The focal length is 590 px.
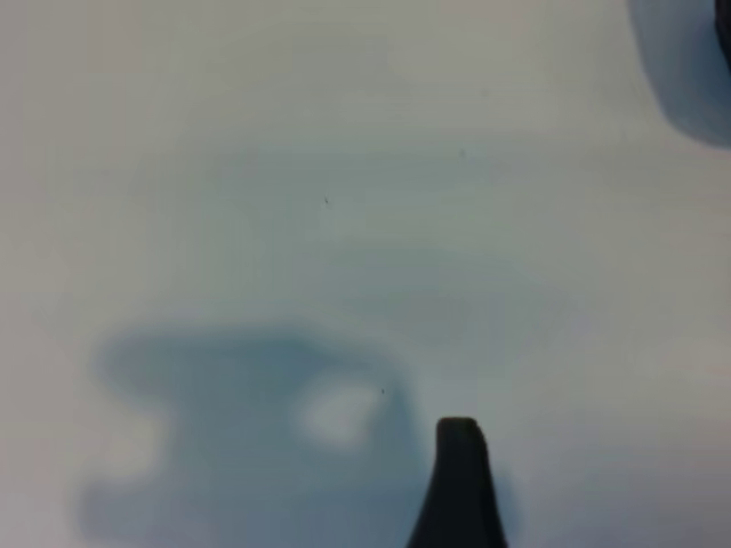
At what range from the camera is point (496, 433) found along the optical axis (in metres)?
0.27

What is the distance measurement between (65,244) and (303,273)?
12.5 cm

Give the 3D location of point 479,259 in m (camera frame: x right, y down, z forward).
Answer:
(0.055, 0.000, 0.302)

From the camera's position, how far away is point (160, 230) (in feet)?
1.02

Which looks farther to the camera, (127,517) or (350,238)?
(350,238)

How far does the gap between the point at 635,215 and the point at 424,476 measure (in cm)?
17.4

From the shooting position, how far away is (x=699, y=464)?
26.1 cm

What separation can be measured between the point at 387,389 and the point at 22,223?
0.692 ft

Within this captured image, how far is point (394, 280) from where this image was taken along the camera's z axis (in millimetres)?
298

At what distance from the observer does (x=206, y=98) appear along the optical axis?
347mm

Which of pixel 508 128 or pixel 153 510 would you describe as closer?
pixel 153 510

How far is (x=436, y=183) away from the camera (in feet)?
1.05

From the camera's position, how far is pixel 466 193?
31.9cm

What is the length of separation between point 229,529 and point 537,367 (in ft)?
0.51

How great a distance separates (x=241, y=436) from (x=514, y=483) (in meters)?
0.12

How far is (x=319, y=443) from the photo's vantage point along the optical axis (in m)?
0.27

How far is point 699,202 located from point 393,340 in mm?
180

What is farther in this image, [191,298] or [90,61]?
[90,61]

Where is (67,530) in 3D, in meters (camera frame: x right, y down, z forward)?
(-0.128, 0.114, 0.250)

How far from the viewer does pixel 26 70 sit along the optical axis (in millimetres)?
357

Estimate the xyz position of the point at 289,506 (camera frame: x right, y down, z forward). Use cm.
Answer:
(-3.6, 10.6, 25.4)
